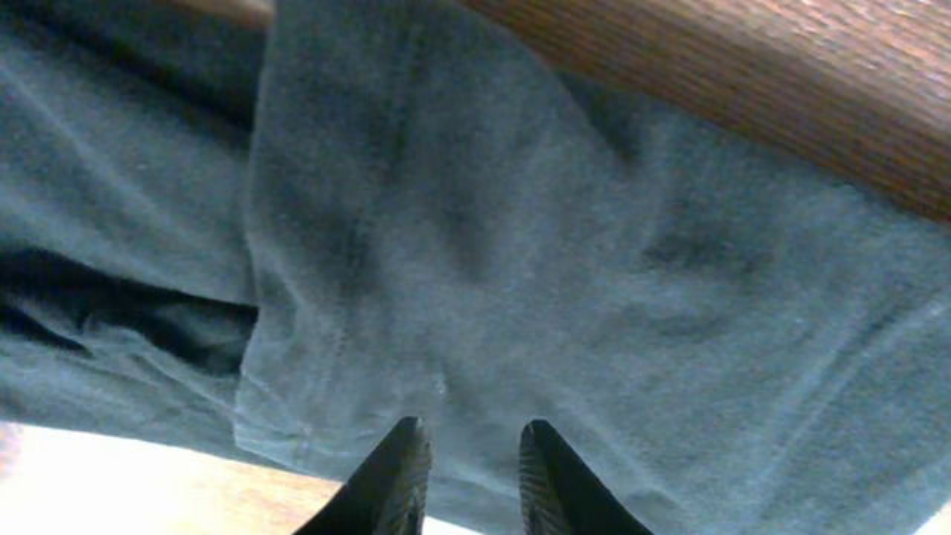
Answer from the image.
Question: Operator question: is the grey cotton garment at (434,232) on the right of the gripper? (yes/no)
Answer: No

Question: Robot, how far forward along the tool axis is the grey cotton garment from your fingertips? Round it. Spell it out.
Answer: Six centimetres

Question: Find the gripper-frame vertical offset from the pointing axis to the grey cotton garment. Round it. Spell it out.
Answer: Up two centimetres

